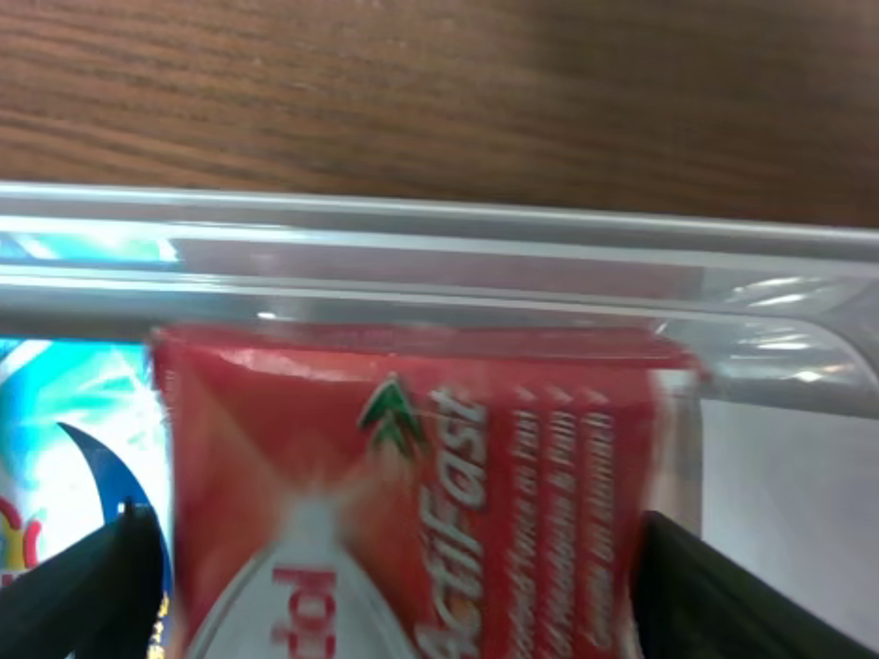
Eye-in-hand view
* **vertical gripper jog to the red pack seen at (414, 462) in wrist frame (cm):** up: 2
* **the container seen at (836, 321) alignment move from the gripper's centerline (cm):** right: 12, up: 1
* **the red pack seen at (414, 462) distance to camera (cm):** 8
